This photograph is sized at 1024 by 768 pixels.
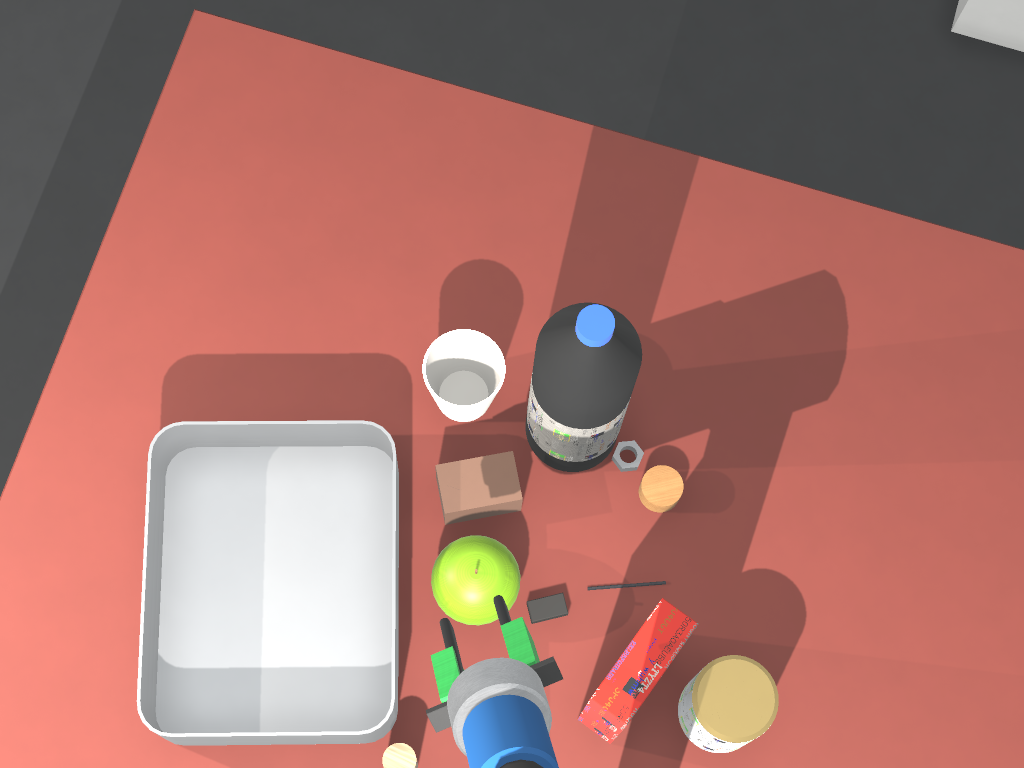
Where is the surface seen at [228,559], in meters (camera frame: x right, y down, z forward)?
(-0.261, 0.161, 1.634)

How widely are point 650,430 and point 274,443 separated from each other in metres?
0.354

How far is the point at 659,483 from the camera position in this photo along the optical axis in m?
1.643

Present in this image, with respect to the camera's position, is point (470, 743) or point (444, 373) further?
point (444, 373)

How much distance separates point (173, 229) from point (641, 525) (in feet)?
1.759

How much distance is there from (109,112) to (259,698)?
123.6 cm

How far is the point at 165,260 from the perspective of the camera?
1.719 m

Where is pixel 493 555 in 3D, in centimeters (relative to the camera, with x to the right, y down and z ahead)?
(-1.6, 15.2, 157.6)

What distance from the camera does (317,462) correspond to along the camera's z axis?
166.3cm

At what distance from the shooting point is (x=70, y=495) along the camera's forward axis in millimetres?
1650

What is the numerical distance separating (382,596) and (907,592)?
48.6 centimetres

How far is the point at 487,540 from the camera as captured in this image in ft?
5.215

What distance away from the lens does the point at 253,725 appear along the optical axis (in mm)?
1592

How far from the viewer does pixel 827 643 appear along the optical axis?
163.1 cm

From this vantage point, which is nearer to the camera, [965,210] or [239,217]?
[239,217]

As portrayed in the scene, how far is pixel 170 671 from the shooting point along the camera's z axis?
1604mm

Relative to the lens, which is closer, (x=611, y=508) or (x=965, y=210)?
(x=611, y=508)
